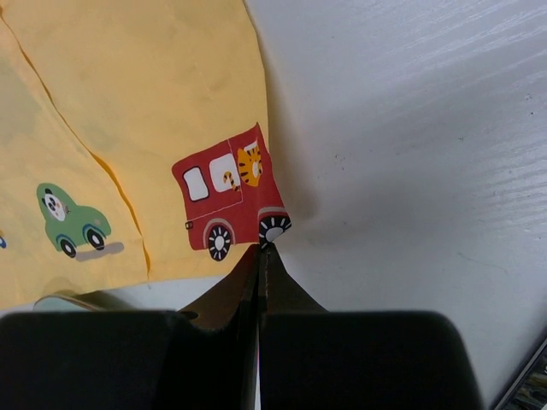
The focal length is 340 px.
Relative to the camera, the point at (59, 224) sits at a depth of 26.1 cm.
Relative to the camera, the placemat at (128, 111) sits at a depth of 17.9 cm.
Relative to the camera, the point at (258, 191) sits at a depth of 15.5 cm.
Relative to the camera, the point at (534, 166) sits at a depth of 11.5 cm.
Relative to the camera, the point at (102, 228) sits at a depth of 23.9 cm.
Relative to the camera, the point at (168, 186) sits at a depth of 18.9 cm.
